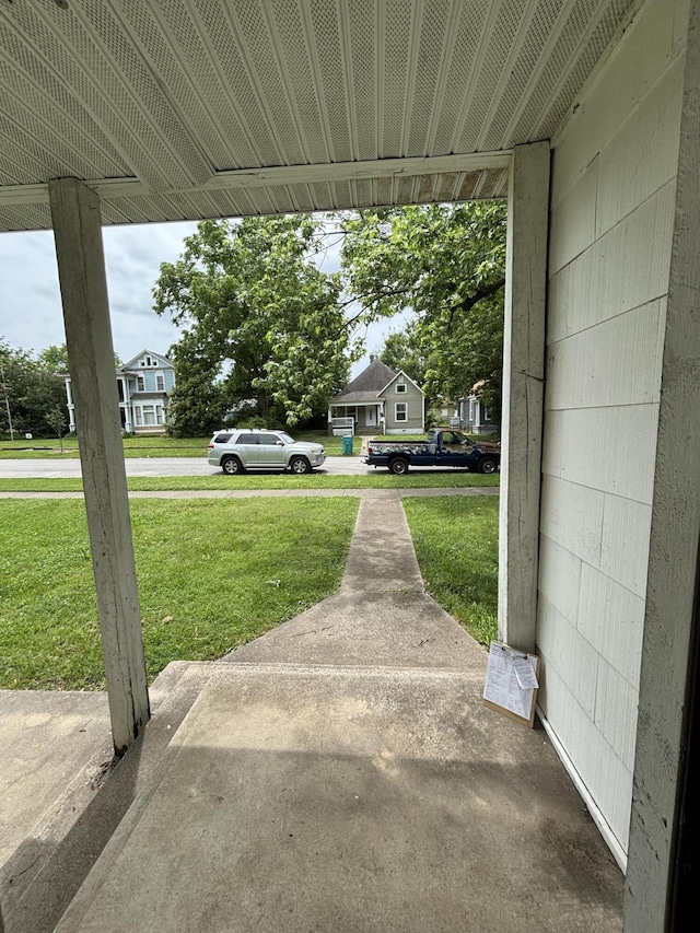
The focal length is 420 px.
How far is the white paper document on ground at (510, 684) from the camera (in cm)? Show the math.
Edges: (493, 641), (532, 726)
True size: about 45.4 cm
Apparent size = sqrt((532 - 493)^2 + (726 - 641)^2) = 94 px
Distance from the camera = focal length * true size / apparent size = 420 * 45.4 / 94 = 202.9 cm
